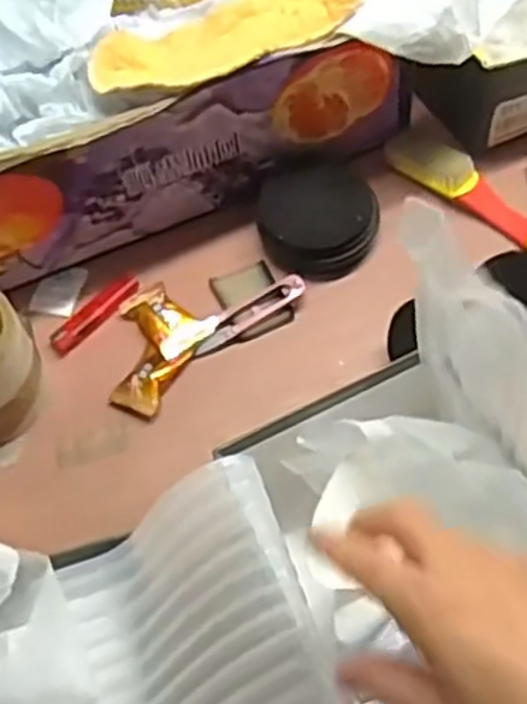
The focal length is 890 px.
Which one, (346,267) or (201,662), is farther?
(346,267)

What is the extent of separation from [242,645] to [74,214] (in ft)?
1.110

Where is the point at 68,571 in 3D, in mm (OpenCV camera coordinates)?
(-117, 132, 560)

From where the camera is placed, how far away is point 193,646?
503mm

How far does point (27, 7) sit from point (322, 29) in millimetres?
209

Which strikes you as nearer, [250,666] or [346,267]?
[250,666]

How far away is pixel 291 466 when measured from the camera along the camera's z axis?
573 millimetres

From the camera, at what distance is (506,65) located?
2.513 feet

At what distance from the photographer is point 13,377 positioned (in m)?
0.611

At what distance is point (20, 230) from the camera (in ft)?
2.155

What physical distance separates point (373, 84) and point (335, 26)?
74 millimetres

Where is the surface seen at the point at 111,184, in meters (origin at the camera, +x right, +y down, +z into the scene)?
(-0.111, -0.123, 0.653)

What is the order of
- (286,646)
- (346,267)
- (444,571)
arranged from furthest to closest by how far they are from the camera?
1. (346,267)
2. (286,646)
3. (444,571)

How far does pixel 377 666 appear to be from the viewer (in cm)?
39.1

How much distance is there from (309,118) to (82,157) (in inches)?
6.89

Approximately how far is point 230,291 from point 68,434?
158mm

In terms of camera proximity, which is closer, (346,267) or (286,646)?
(286,646)

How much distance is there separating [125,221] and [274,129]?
136mm

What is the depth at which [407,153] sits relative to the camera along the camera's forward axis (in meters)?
0.724

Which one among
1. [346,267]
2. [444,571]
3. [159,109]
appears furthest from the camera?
[346,267]

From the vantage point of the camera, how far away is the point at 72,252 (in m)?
0.700

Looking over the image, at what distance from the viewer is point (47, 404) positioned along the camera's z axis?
655 mm

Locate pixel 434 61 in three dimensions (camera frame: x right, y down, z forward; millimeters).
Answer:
(119, -203, 608)
